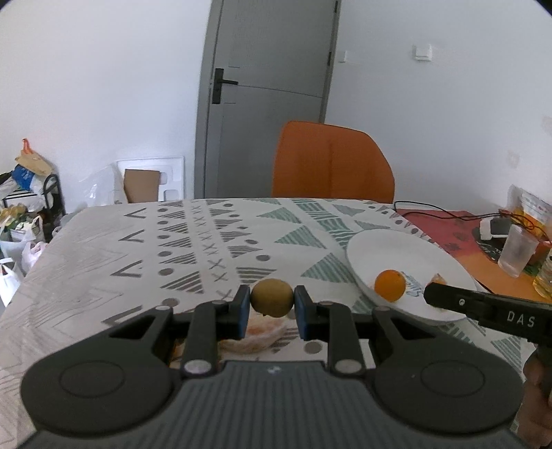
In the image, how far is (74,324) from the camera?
0.19m

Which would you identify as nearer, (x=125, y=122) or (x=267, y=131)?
(x=125, y=122)

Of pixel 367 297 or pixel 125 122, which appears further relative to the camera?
pixel 125 122

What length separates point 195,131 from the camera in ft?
4.91

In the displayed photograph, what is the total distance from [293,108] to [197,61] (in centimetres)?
72.5

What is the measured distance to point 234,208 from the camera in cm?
48.1

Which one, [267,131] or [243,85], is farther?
[267,131]

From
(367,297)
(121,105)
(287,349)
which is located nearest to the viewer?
(287,349)

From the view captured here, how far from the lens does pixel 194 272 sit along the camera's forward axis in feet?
0.97

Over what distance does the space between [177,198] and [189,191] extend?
3.88 inches

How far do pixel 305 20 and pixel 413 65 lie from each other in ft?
2.93

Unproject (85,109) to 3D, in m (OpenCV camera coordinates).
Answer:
(-1.199, -0.769, 1.164)

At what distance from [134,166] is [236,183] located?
0.72m

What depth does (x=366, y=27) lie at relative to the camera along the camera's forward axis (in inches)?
44.63

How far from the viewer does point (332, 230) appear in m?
0.45

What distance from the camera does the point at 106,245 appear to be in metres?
0.32

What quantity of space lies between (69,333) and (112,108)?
62.49 inches

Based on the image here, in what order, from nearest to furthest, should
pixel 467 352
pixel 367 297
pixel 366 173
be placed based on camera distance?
1. pixel 467 352
2. pixel 367 297
3. pixel 366 173

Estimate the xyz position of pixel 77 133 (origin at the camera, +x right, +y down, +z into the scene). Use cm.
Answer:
(-127.7, -63.3, 120.8)

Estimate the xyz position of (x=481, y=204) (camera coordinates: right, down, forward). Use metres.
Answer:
(0.770, -0.097, 0.726)

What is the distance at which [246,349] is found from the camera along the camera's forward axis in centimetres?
21.3

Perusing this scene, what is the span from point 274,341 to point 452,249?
0.47 meters

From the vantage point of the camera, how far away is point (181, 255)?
1.072 ft
